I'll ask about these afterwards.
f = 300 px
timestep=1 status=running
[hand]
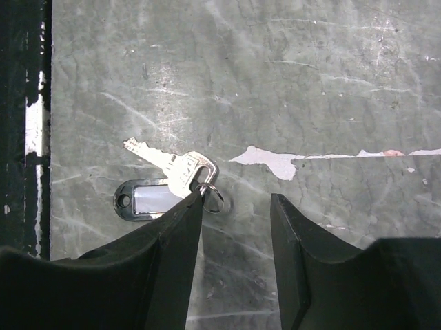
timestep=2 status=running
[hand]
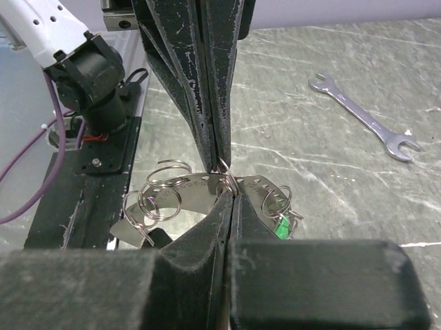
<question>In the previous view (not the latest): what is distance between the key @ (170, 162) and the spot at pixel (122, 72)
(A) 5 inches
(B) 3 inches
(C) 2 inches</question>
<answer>C</answer>
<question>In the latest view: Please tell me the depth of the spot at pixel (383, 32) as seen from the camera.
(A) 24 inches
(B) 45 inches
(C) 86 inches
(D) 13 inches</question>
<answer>A</answer>
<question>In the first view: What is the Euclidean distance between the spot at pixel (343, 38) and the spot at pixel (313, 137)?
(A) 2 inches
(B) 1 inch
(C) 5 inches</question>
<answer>A</answer>
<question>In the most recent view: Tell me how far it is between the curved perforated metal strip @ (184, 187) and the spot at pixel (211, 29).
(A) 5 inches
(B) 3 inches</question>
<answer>B</answer>
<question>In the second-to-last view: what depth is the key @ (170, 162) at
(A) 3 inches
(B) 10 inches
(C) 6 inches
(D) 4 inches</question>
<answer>C</answer>
